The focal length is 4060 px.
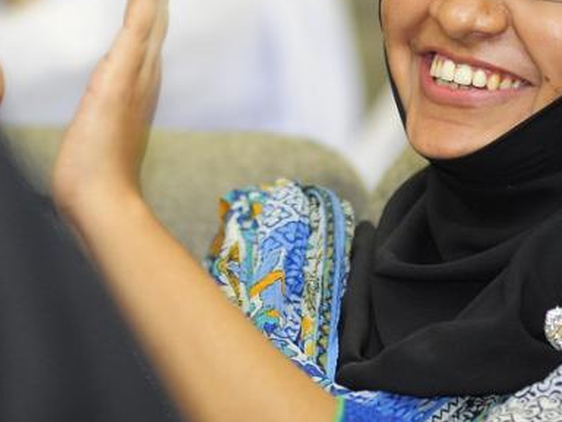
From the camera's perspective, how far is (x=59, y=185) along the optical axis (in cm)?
339

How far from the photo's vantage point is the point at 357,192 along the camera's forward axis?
4.16 metres

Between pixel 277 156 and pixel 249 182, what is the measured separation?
0.27 feet

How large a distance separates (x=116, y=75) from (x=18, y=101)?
2306 millimetres

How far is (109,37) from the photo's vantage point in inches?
241

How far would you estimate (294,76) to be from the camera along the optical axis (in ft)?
20.3

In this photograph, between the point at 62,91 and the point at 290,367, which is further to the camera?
the point at 62,91

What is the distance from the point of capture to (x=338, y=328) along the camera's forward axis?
3.54 metres

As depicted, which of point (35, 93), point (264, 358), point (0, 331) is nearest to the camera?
point (0, 331)

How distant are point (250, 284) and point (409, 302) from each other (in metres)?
0.15

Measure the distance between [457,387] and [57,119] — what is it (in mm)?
2658

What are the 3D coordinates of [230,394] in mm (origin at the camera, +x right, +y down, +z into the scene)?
(-38, 139, 3069)

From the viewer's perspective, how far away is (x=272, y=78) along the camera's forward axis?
6239 mm

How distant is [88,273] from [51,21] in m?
4.18

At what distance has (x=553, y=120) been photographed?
334 cm

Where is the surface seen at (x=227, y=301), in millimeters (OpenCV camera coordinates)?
(-42, 71, 3208)

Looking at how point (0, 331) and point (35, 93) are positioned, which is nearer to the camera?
point (0, 331)

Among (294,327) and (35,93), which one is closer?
(294,327)

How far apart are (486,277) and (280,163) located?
29.1 inches

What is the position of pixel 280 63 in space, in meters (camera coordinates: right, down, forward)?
(0.00, -0.23, 6.22)

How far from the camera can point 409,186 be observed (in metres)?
3.75

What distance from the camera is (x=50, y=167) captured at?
4041 millimetres

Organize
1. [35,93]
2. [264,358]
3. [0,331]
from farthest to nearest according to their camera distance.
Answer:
[35,93], [264,358], [0,331]
